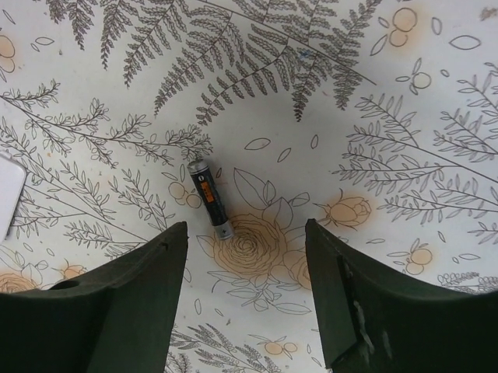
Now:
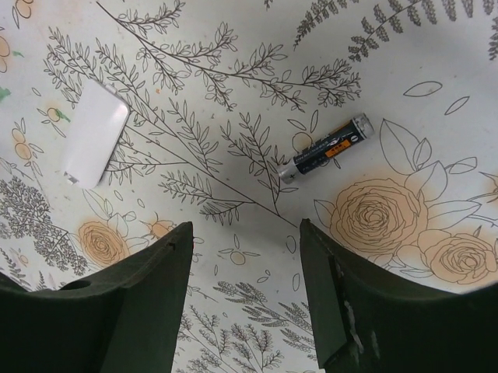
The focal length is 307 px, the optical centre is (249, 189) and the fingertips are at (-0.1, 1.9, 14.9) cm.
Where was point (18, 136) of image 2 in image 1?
out of view
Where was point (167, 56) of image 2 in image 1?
[52, 125]
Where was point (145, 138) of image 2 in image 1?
[44, 195]
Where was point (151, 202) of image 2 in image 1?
[59, 250]
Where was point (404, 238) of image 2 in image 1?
[272, 259]
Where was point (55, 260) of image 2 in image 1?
out of view
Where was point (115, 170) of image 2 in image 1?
[21, 225]
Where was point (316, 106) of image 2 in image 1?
[182, 161]
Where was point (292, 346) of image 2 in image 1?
[207, 364]
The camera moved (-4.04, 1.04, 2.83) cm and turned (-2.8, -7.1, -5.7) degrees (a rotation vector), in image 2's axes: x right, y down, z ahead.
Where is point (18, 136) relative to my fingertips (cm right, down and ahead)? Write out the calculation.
In image 1: out of view, so can't triangulate
Depth by eye ≈ 18.7 cm
Right of the camera ≈ -14.3 cm
Down from the camera ≈ -3.3 cm
Offset = (right, down, depth) - fingertips = (-14.3, -3.3, 18.7) - (-0.1, 1.9, 14.9) = (-14.2, -5.2, 3.8) cm
If I closed now, would that point be between the fingertips? no
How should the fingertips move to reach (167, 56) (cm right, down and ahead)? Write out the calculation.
In image 1: (52, 125)
Lens distortion: small
Without the rotation = (52, 125) rotated by (2.8, 7.1, 5.7) degrees = (107, 97)
Parallax in x = 107 - 167 = -60 px
Pixels from centre = 107 - 249 = -142 px
Depth = (focal length × move right - pixels from centre × move ahead) / parallax = (307 × (-4.04) - (-142) × 2.83) / (-60) = (-1240.28 - (-401.86)) / (-60) = -838.42 / (-60) = 14.0 cm
Right of the camera = (x - centre x) × depth / focal length = (167 - 249) × 14.0 / 307 = -3.7 cm
Down from the camera = (y - centre y) × depth / focal length = (56 - 189) × 14.0 / 307 = -6.1 cm
Offset = (right, down, depth) - fingertips = (-3.7, -6.1, 14.0) - (-0.1, 1.9, 14.9) = (-3.6, -8.0, -0.9) cm
If I closed now, would that point be between the fingertips? no
